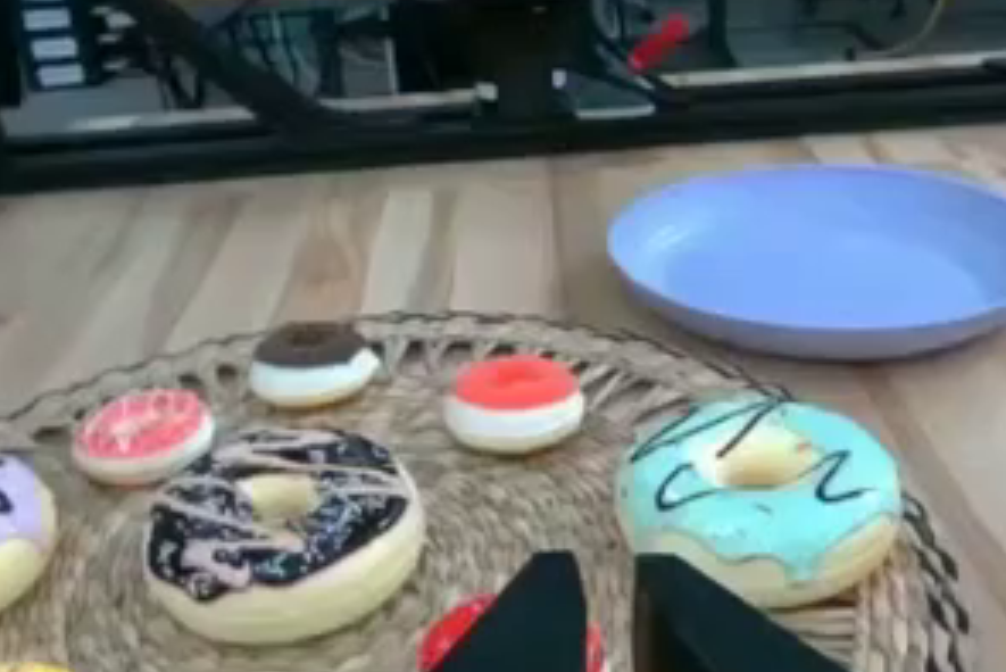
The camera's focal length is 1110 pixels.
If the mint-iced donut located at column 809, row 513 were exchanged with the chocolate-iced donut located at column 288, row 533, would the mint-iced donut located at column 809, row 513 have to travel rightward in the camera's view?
no
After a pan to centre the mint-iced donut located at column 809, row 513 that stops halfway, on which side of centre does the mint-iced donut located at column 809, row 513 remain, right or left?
right
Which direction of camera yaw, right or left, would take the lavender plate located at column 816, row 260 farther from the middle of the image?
left
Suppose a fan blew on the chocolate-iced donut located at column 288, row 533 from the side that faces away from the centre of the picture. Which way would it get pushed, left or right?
right
